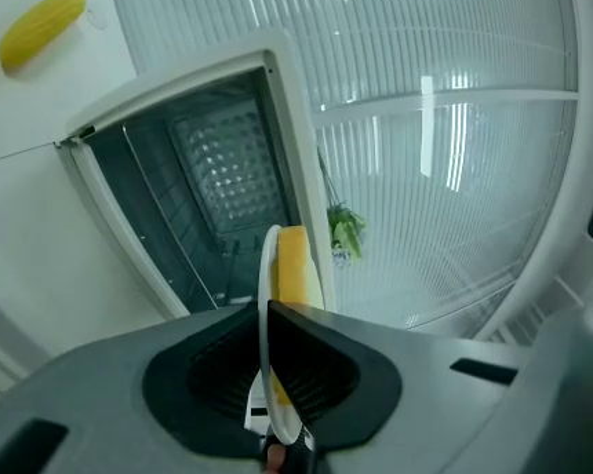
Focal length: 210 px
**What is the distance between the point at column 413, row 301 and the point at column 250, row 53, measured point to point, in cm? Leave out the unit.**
105.4

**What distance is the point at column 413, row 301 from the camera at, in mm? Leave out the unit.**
906

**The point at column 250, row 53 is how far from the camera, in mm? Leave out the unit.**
118

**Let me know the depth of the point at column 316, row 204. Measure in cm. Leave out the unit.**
20.3

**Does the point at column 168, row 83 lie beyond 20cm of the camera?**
No.

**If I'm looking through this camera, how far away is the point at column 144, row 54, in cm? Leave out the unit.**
23.3

